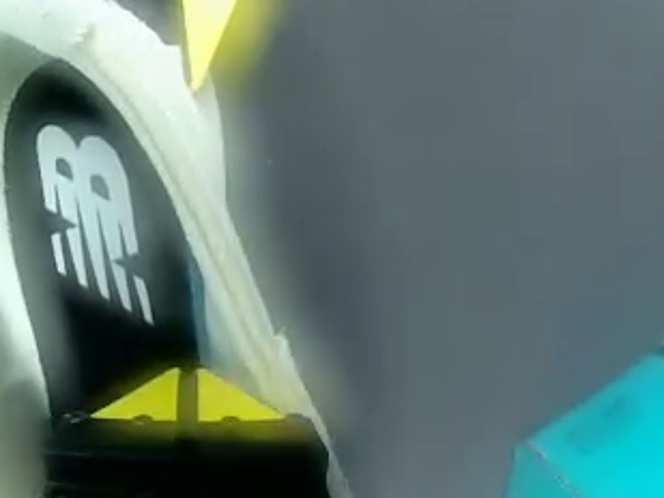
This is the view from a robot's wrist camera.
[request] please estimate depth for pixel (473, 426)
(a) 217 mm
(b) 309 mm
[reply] a
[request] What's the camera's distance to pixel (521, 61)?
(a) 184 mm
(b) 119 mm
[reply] a
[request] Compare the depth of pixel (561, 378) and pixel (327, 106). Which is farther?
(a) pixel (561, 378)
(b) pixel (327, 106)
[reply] a
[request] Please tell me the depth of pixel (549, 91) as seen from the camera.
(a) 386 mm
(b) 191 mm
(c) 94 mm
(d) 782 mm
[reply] b
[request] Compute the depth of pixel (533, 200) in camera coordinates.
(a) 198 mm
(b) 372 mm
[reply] a
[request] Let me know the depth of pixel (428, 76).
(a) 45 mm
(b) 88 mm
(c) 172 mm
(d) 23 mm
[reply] c
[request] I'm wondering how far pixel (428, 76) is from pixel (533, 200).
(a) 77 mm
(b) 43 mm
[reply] a
